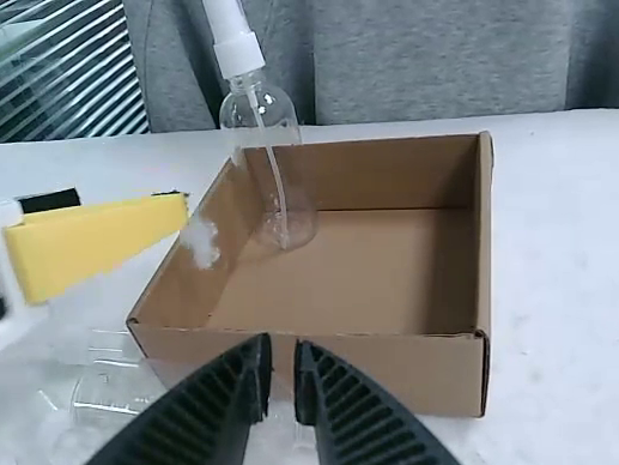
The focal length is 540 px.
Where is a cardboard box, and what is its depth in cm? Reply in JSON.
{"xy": [386, 288], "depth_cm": 33.2}
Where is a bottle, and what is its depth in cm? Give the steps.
Position in the image: (259, 119)
Edge pixels: (227, 132), (294, 109)
Span in the image = √((294 - 227)² + (132 - 109)²) = 71 px
True span ≈ 4.3 cm
Distance from the camera = focal length × true span / span in the image = 540 × 4.3 / 71 = 32.7 cm
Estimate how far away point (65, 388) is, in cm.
28.4
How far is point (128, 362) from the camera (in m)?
0.297
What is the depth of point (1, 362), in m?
0.309
